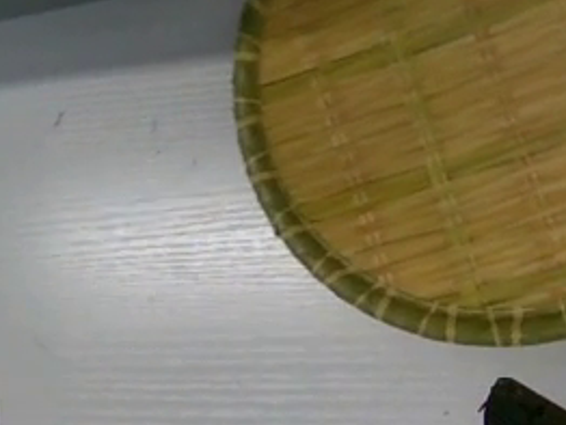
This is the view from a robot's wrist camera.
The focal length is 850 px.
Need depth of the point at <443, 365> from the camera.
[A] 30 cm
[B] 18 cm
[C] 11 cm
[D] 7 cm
A
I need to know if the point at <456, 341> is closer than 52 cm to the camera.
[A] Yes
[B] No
A
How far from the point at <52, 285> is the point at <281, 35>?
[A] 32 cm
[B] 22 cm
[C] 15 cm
C
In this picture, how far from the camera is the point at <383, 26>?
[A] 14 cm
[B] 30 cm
B
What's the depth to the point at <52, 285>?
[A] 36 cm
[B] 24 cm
A
